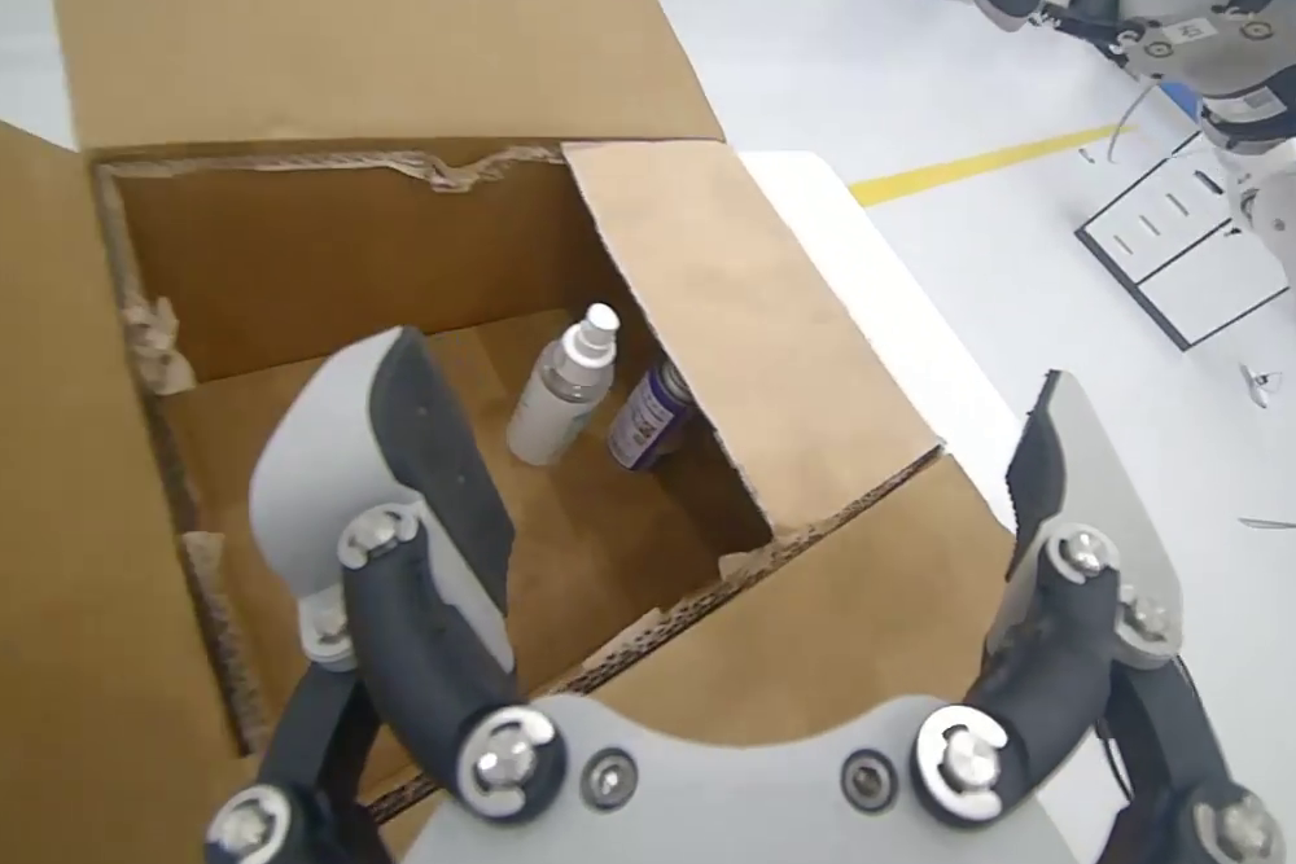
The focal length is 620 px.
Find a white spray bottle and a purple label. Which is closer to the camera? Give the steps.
White spray bottle: at (557, 387), depth ≈ 31.0 cm
Purple label: at (644, 425), depth ≈ 36.4 cm
Depths: 31.0 < 36.4
Closer: white spray bottle
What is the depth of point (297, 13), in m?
0.25
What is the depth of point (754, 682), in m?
0.21
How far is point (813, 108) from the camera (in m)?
2.21
